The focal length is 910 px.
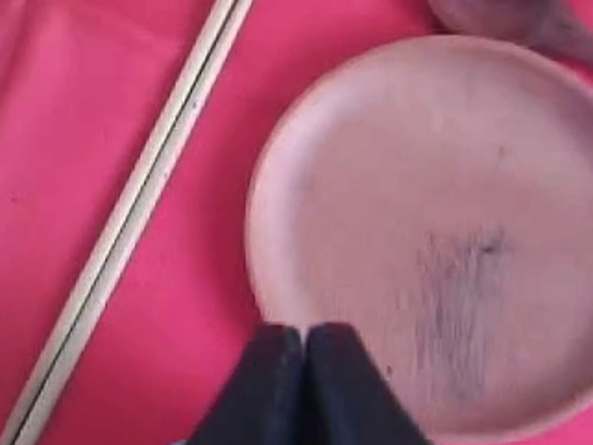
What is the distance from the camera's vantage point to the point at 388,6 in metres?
0.36

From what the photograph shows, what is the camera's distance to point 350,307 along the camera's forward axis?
33.9 centimetres

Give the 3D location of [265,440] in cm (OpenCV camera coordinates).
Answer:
(-0.3, 2.0, 8.9)

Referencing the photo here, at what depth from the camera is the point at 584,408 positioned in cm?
31.6

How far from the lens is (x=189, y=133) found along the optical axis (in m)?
0.36

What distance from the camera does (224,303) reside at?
0.35 metres

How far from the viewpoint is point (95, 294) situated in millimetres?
353

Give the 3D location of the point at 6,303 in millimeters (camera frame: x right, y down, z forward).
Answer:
(-112, 31, 358)

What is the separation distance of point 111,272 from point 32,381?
49mm

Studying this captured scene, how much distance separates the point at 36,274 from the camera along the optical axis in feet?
1.18

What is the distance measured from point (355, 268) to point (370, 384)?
24.1cm

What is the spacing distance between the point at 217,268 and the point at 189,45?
93 mm

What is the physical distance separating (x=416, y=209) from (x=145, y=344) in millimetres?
114

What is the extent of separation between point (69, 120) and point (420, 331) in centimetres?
16.3

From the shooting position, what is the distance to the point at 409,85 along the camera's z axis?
1.145 feet

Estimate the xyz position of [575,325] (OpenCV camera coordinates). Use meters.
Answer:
(0.099, 0.036, 0.329)

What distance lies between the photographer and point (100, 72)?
0.37m

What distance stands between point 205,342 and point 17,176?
0.336ft
